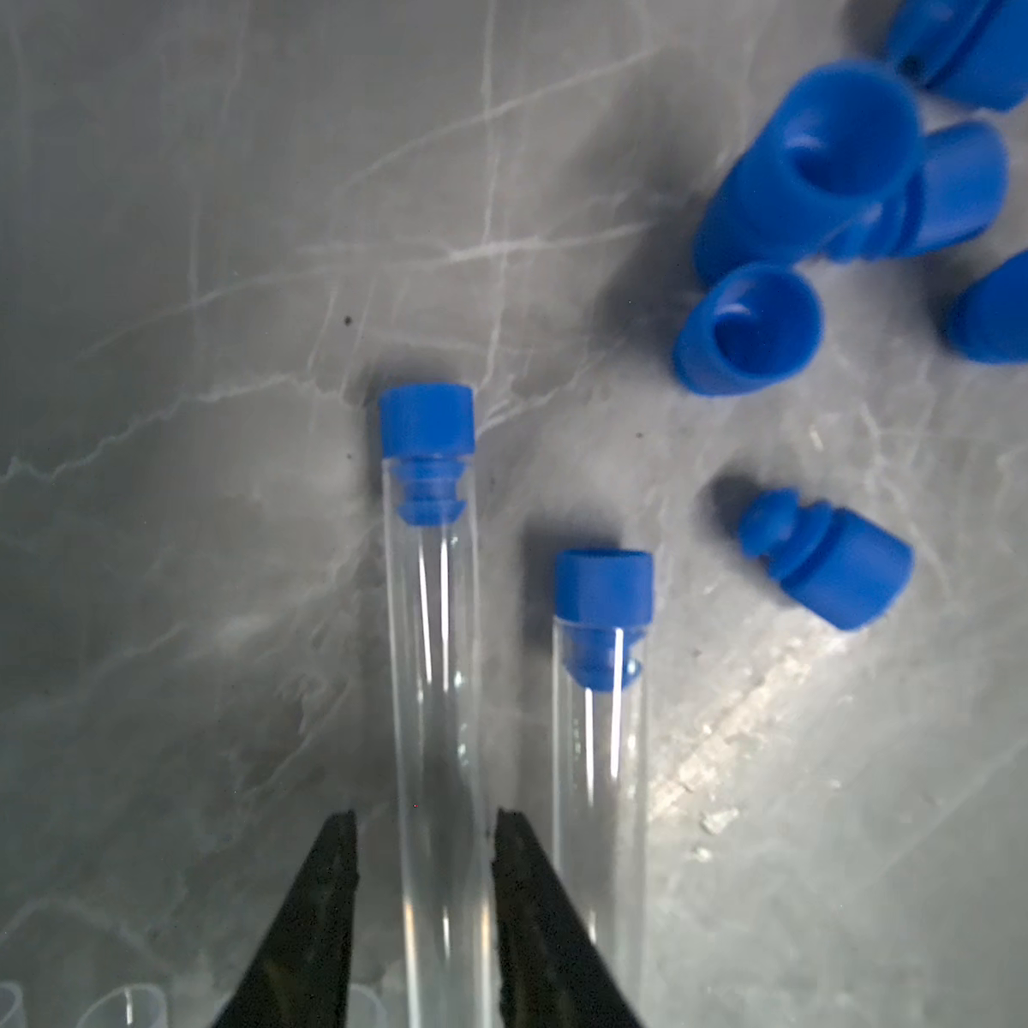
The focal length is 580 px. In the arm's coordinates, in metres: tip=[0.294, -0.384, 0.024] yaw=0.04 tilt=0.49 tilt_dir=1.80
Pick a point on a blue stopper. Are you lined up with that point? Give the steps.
Blue stopper: at (427, 421)
Where the gripper would land: (447, 814)
Gap right in the image: about -0.002 m
Gap up in the image: about 0.064 m
Image right, in the arm's axes = (cos(yaw), sin(yaw)) = (cos(0.04), sin(0.04)) = (0.999, 0.040)
Image up, in the arm's axes = (-sin(yaw), cos(yaw)) = (-0.040, 0.999)
Move = gap right * image right + gap up * image up = -0.002 * (0.999, 0.040) + 0.064 * (-0.040, 0.999) = (-0.005, 0.064) m
Target = tip + move = (0.294, -0.384) + (-0.005, 0.064) = (0.289, -0.320) m
Length of the move = sqrt((-0.005)^2 + 0.064^2) = 0.064 m
Lined up (within 0.02 m)? 0.064 >= 0.02, so no
